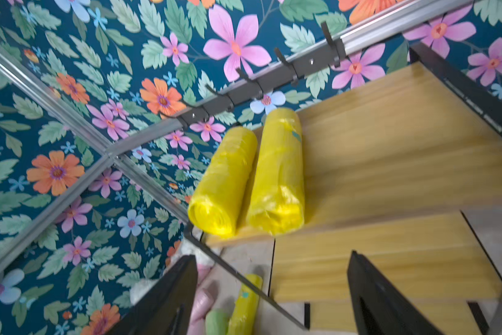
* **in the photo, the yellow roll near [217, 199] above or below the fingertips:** above
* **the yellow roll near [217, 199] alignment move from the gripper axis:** 4.8 centimeters to the left, 4.1 centimeters down
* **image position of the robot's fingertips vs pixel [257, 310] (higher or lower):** higher
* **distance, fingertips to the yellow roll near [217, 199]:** 11.2 centimeters
